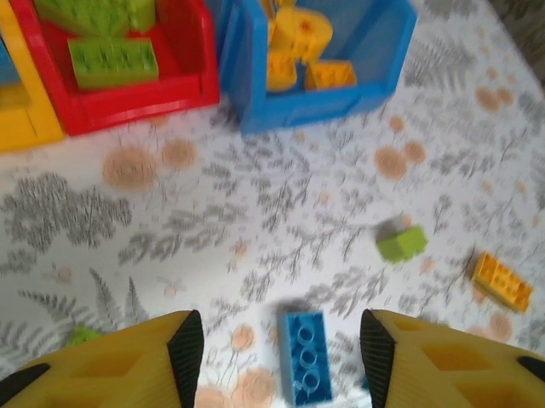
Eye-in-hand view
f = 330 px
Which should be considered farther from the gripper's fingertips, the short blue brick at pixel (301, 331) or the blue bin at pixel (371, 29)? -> The blue bin
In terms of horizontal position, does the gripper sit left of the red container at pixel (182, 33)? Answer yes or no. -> No
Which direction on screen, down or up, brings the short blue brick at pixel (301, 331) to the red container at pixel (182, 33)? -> Up
